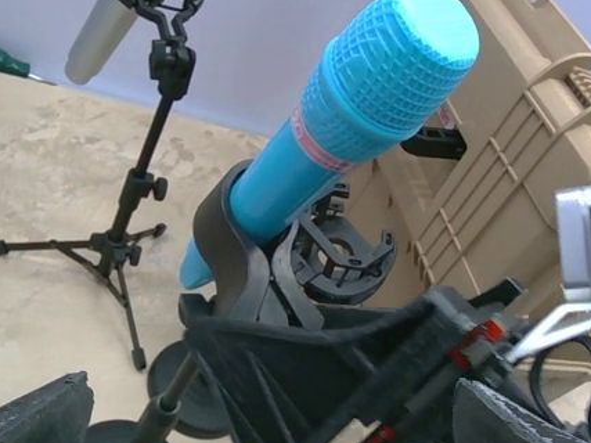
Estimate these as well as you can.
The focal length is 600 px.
- The grey microphone seen at [111, 21] is fixed in place; which horizontal direction should the blue microphone seen at [400, 57] be shifted to reach it?
A) left B) right
- A) left
- Lateral alignment with the tan case seen at [547, 126]: which direction should the gripper move?
A) left B) right
- B) right
- Along the camera's depth axis, is the blue microphone seen at [400, 57] closer or farther than the grey microphone seen at [111, 21]?
A) closer B) farther
- A) closer
- The direction from the grey microphone seen at [111, 21] to the tan case seen at [547, 126] in the image: down or up?
A) up B) down
- B) down
- How does the tan case seen at [547, 126] compare with the blue microphone seen at [400, 57] in distance from the camera? Pick farther or closer.
A) closer B) farther
- B) farther
